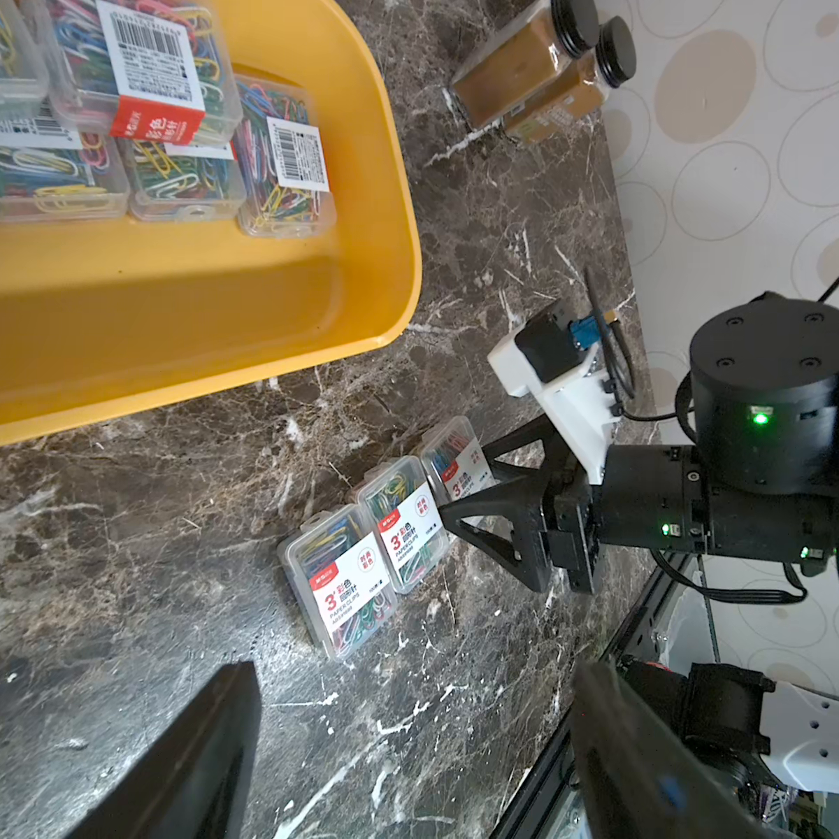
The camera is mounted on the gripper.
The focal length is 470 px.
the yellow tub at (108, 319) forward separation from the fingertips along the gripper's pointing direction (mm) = 144
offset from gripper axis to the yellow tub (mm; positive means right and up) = (-136, 31)
